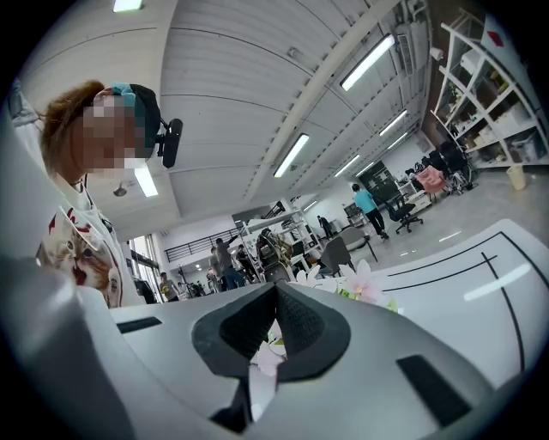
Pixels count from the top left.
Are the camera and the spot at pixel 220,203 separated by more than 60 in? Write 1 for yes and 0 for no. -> 1
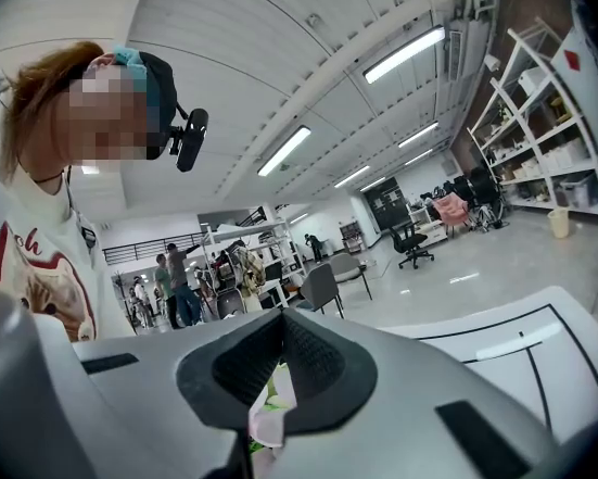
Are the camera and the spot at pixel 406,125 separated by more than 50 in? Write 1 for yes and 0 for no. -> 1
